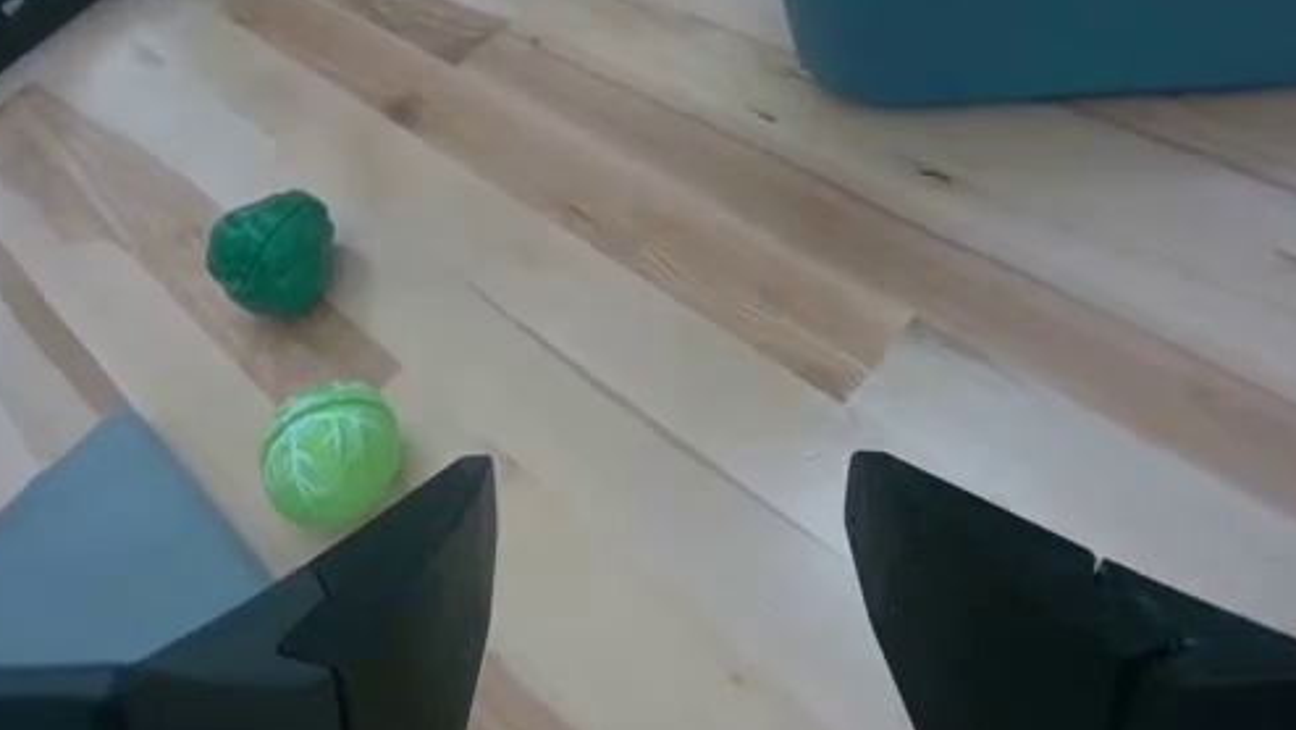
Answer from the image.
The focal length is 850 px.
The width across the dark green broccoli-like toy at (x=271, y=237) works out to 49 mm.
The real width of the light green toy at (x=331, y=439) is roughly 46 mm.
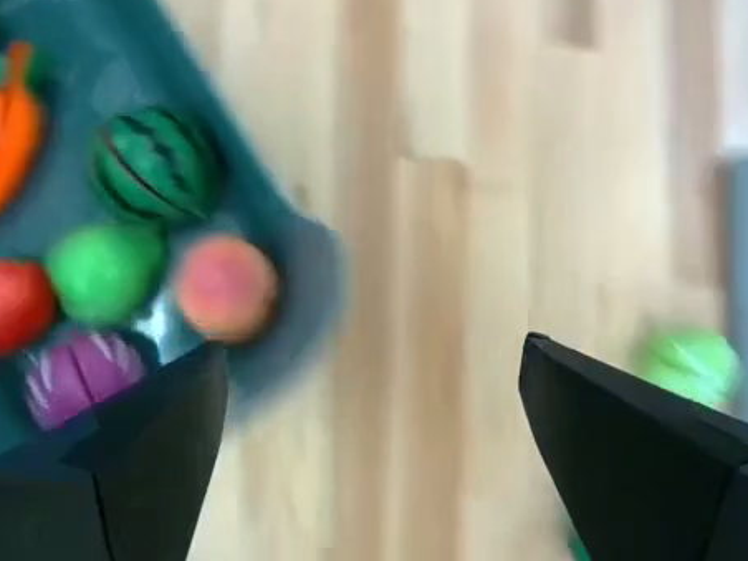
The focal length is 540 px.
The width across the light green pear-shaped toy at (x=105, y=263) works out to 54 mm.
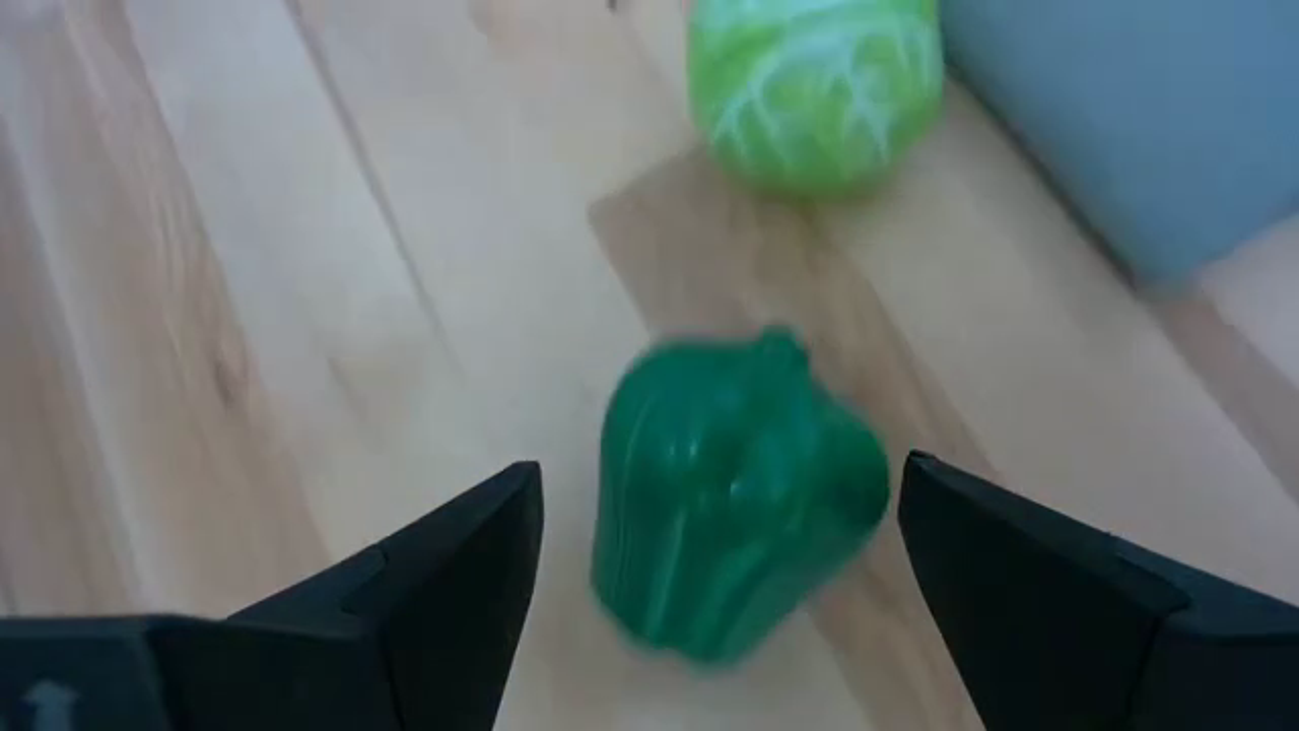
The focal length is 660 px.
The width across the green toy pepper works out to 51 mm.
